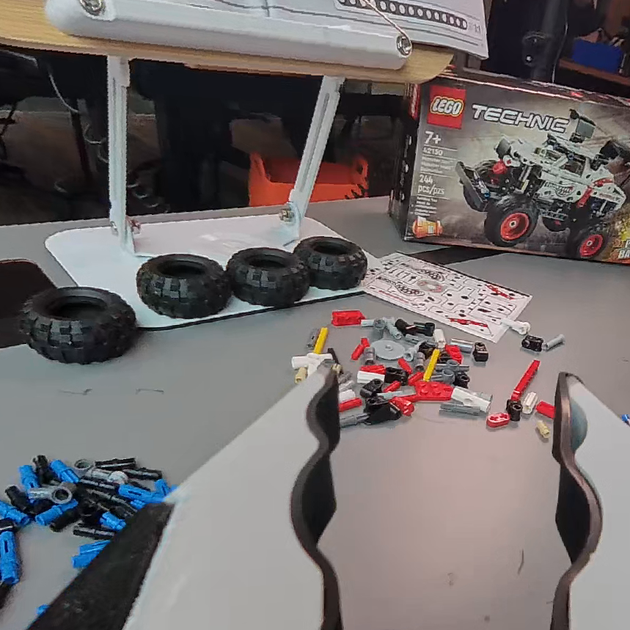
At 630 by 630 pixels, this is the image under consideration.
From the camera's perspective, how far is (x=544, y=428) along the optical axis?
1.053ft

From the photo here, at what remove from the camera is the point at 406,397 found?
0.35 meters

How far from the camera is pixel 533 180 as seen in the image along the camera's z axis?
0.56 meters

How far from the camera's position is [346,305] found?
0.46 meters

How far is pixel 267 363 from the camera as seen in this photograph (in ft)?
1.25

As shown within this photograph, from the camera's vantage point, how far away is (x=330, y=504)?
0.352ft

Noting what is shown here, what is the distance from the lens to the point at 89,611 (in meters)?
0.08

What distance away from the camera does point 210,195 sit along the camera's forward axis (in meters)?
2.49
